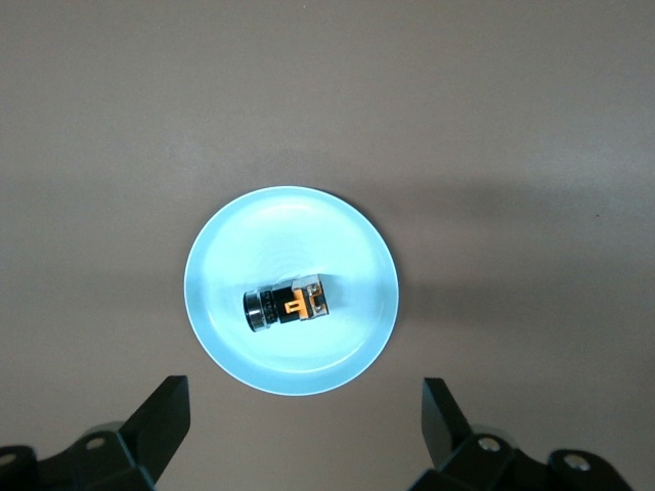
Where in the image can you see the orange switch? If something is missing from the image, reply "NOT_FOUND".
288,306

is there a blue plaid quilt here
Nope

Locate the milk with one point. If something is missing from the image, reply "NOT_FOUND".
NOT_FOUND

